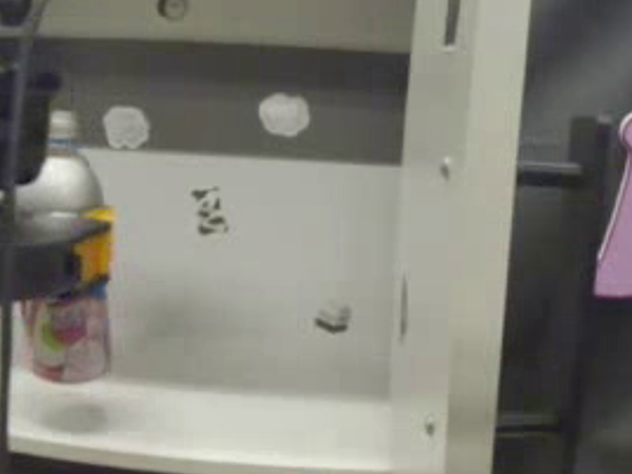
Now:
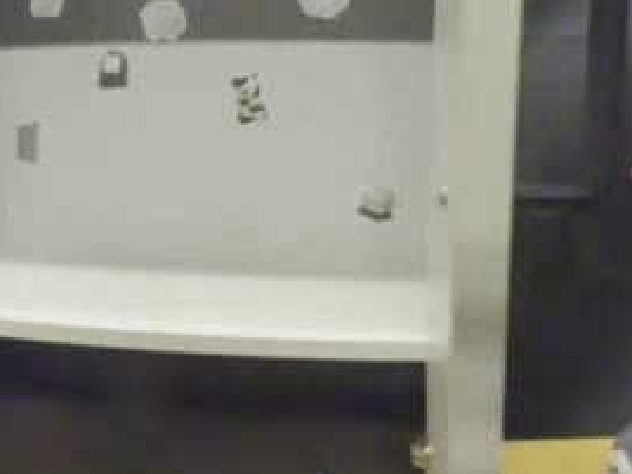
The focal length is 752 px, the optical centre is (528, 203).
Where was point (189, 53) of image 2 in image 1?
[151, 162]
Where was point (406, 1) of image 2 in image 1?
[365, 120]
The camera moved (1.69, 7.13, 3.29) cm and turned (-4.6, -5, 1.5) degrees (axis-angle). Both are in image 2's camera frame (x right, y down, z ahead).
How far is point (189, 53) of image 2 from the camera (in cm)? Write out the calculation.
In image 1: (151, 162)
Lens distortion: too large to triangulate
Depth by eye ~ 65.0 cm
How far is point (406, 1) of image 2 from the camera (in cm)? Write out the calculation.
In image 1: (365, 120)
Lens distortion: too large to triangulate
Depth by eye ~ 67.0 cm
